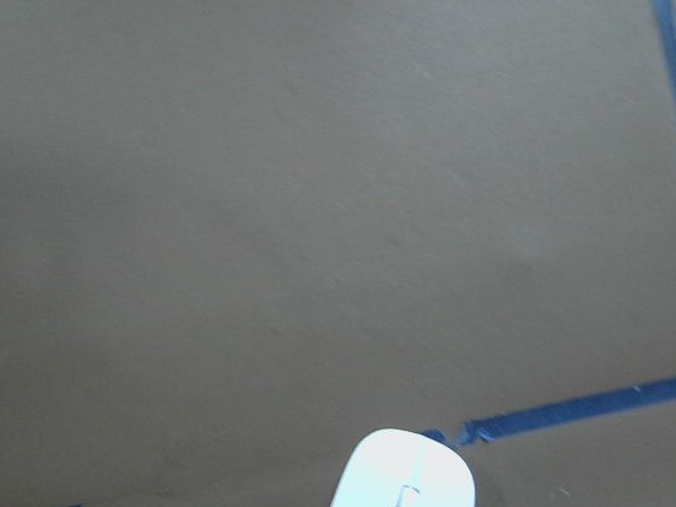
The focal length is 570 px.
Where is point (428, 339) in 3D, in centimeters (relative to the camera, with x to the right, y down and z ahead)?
(4.1, 3.9, 25.8)

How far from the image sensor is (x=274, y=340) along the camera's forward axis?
0.846 ft

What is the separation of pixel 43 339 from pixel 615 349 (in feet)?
0.851

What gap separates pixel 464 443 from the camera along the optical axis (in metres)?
0.252

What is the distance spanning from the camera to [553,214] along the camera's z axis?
0.263 m

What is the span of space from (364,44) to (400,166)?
6.0 cm

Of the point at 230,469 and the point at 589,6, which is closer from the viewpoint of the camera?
the point at 230,469

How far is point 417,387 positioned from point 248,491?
3.50 inches

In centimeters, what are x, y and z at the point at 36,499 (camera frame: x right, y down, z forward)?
(-13.6, 11.1, 25.1)

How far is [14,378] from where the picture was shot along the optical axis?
25.7cm

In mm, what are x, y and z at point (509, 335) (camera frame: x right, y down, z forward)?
(77, 37, 257)

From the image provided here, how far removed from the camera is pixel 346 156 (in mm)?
266

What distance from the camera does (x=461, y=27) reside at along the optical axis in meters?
0.272

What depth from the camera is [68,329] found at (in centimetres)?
25.9

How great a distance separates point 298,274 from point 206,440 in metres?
0.085

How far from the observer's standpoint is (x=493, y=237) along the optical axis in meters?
0.262

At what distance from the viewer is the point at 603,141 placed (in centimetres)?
26.6

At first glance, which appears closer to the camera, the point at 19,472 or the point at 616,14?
the point at 19,472

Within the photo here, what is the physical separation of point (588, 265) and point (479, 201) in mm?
57

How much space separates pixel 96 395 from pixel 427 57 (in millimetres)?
219
